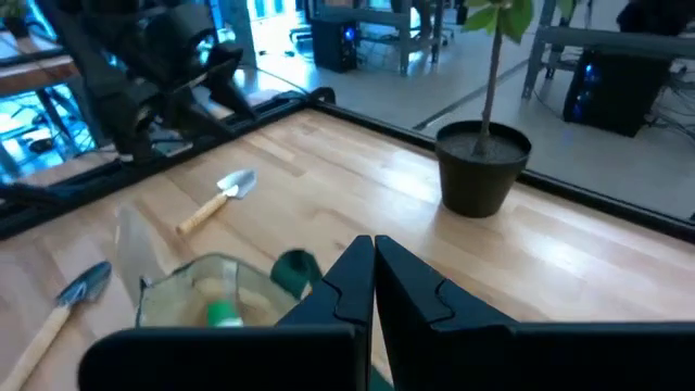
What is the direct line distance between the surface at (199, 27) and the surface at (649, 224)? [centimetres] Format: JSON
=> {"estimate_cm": 58.9}
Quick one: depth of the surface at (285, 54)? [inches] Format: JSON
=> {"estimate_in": 171.1}
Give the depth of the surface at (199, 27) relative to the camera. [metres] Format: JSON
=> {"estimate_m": 0.370}
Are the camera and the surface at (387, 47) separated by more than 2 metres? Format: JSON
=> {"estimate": true}
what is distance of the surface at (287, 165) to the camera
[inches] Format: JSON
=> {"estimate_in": 24.3}
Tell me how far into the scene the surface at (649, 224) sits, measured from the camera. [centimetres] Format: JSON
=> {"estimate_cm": 44.7}
